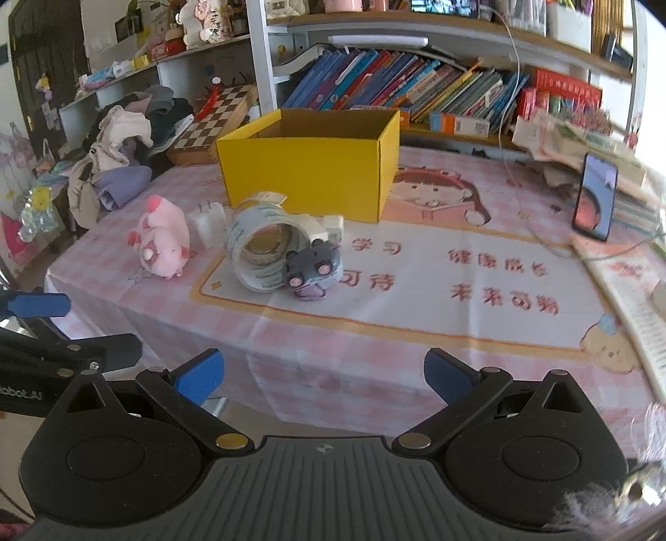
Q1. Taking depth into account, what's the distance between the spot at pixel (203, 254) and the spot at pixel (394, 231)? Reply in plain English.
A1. Around 254 mm.

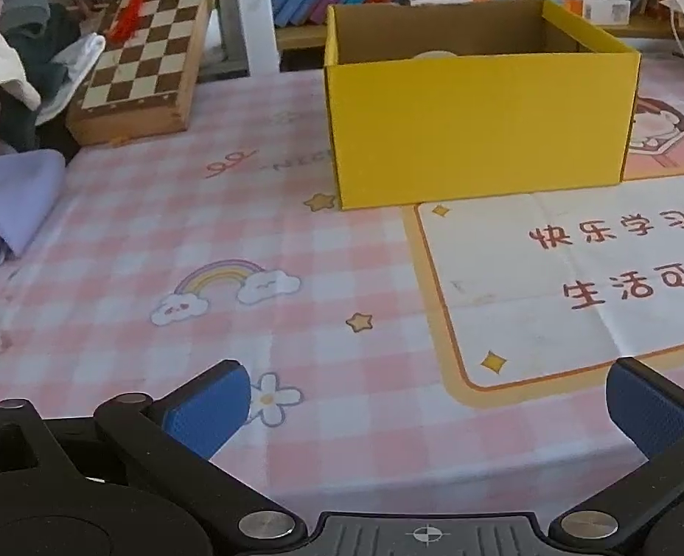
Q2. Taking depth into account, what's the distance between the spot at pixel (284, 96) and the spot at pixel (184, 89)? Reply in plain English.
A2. Around 122 mm.

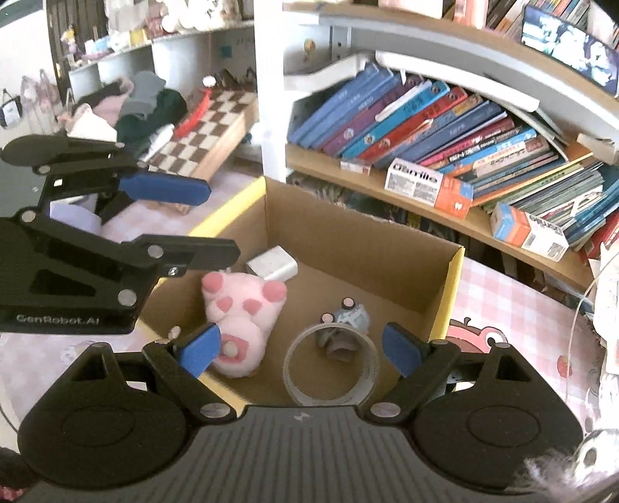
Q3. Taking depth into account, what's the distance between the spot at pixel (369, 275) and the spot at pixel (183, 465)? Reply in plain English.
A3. Around 312 mm.

